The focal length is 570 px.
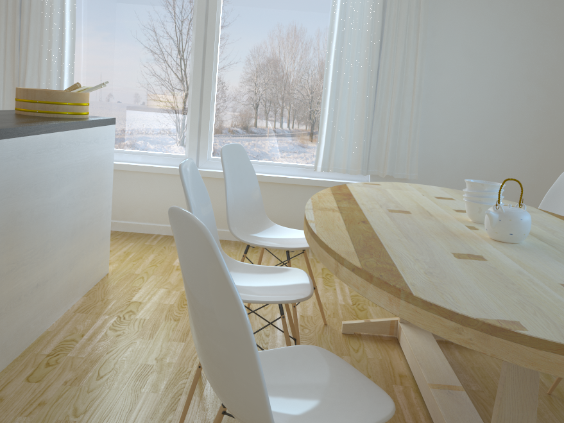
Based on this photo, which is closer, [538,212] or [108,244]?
[538,212]

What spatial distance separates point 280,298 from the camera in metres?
1.97

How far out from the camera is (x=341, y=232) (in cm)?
184

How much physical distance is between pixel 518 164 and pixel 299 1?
6.91 feet

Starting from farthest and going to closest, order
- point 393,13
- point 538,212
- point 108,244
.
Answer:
1. point 393,13
2. point 108,244
3. point 538,212

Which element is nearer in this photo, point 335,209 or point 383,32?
point 335,209

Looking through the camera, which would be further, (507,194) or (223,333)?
(507,194)

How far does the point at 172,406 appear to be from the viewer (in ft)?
6.99

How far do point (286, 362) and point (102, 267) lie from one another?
7.16ft

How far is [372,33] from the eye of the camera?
4125 millimetres

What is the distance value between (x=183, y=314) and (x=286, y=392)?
65.7 inches

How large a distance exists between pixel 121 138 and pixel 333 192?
2434 millimetres

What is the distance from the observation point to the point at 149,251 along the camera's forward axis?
13.3 ft

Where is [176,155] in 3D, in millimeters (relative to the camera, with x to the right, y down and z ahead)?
(-836, -444, 4499)

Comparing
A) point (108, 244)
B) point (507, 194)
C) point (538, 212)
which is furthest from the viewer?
point (507, 194)

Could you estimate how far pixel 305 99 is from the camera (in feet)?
14.4

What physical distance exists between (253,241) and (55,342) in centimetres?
98

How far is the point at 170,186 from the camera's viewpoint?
4.47 m

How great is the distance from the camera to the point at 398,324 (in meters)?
2.87

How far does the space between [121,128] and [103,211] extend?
1.36m

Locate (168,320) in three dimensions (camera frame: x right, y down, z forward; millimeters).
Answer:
(-566, 541, 2890)

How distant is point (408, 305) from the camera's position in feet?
4.29

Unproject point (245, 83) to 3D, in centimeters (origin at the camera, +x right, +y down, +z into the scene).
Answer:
(-29, -100, 439)
